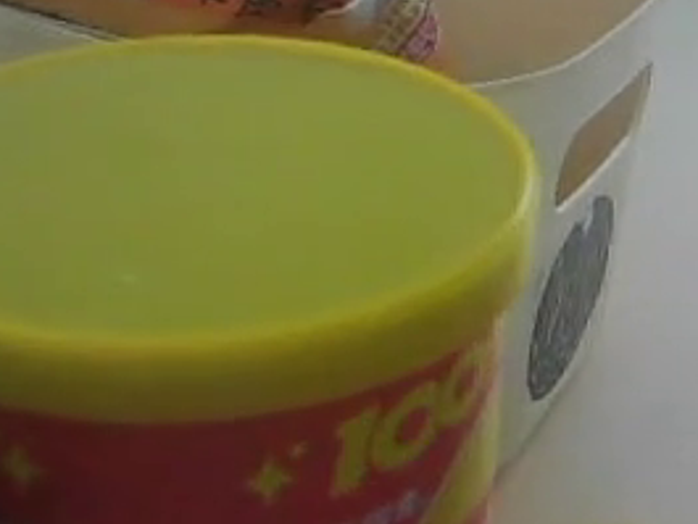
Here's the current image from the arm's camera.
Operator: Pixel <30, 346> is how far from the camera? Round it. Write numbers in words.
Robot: Ten centimetres.
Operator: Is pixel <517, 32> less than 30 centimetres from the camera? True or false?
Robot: False.
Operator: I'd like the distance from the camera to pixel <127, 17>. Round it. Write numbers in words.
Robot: Thirty-four centimetres.
